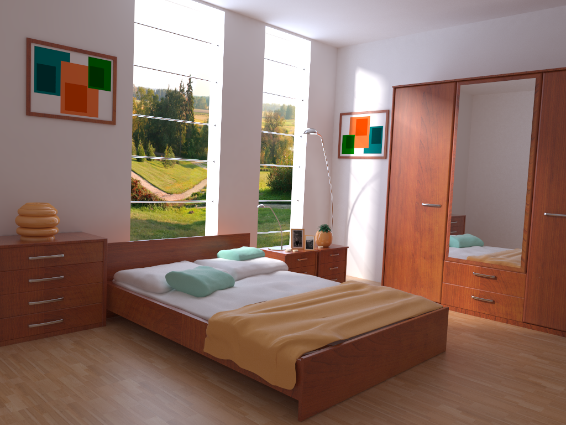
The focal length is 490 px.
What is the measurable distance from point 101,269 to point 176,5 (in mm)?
4268

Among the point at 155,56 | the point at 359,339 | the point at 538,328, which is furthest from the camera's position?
the point at 155,56

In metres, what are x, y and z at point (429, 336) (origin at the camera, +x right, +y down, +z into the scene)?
(0.91, 0.77, 3.05)

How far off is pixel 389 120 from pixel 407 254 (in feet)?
4.93

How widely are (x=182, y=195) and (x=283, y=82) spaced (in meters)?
2.25

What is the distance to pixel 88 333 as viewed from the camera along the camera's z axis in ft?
10.7

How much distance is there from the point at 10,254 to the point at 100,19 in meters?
1.85

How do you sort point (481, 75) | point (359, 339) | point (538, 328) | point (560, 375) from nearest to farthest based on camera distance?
point (359, 339) < point (560, 375) < point (538, 328) < point (481, 75)

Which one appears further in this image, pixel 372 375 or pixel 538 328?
pixel 538 328

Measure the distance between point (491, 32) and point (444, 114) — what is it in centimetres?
91

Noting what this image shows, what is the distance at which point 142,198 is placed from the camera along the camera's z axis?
20.7ft

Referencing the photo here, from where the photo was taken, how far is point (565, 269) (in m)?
3.64

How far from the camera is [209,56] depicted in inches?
263

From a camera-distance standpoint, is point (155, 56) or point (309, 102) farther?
point (155, 56)

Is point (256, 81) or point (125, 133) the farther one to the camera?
point (256, 81)

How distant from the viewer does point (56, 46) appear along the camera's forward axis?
3430mm

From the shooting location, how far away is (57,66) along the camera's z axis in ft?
11.3

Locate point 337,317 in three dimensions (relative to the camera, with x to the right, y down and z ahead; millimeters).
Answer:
(305, 586, 2742)

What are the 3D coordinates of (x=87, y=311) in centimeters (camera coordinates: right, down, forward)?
(-133, 67, 335)

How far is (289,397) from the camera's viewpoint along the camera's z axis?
246 cm

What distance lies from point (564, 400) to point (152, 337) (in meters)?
2.44

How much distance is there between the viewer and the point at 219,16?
452 centimetres

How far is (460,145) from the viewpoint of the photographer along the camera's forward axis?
4.17m
